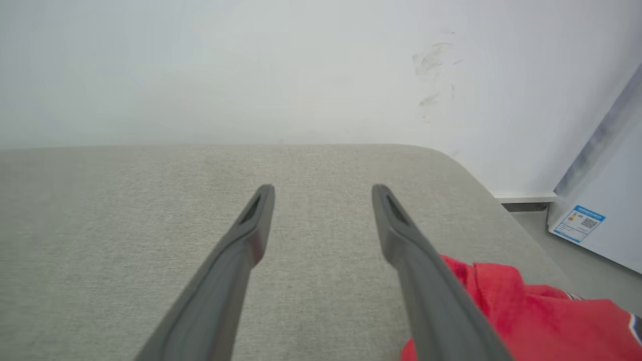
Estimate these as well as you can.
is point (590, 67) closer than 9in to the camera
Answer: No.
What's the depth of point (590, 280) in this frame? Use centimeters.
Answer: About 60.8cm.
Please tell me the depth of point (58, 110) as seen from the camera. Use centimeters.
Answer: About 54.2cm.
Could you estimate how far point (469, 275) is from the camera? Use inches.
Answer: About 6.9in.
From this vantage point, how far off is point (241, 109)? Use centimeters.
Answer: About 56.9cm.
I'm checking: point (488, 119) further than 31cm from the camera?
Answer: Yes.
